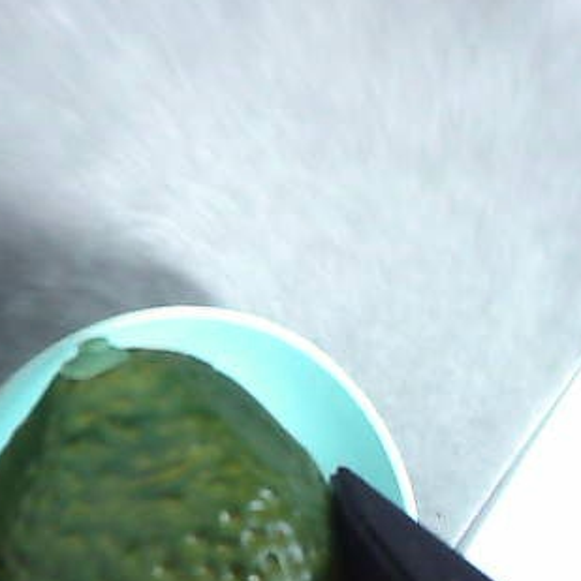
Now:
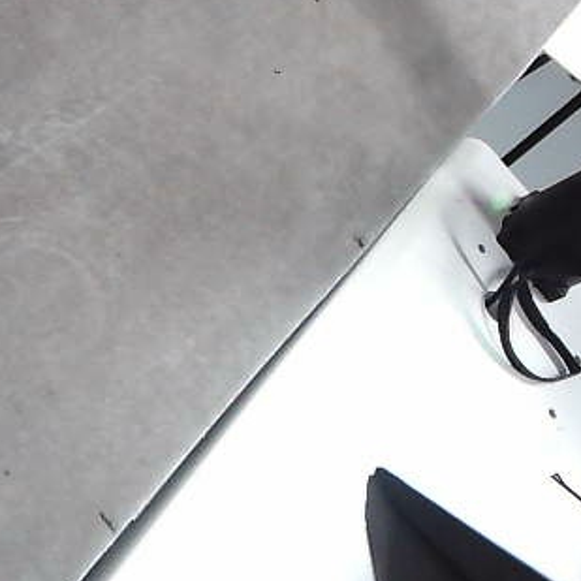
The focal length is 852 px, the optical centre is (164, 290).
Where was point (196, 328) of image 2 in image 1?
hidden
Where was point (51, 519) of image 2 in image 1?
out of view
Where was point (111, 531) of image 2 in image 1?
out of view
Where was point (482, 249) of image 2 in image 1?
out of view
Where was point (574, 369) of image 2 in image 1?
out of view
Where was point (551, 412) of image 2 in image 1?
out of view
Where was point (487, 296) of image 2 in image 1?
out of view
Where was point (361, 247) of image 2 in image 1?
out of view
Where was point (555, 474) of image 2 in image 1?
out of view
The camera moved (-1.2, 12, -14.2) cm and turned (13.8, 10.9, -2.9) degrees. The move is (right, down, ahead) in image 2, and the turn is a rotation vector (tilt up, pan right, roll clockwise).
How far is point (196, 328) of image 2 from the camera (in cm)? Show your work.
Match in image 1: hidden, so can't triangulate
Estimated depth ≈ 39.5 cm
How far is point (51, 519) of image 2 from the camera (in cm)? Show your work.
Match in image 1: out of view, so can't triangulate
Estimated depth ≈ 33.0 cm
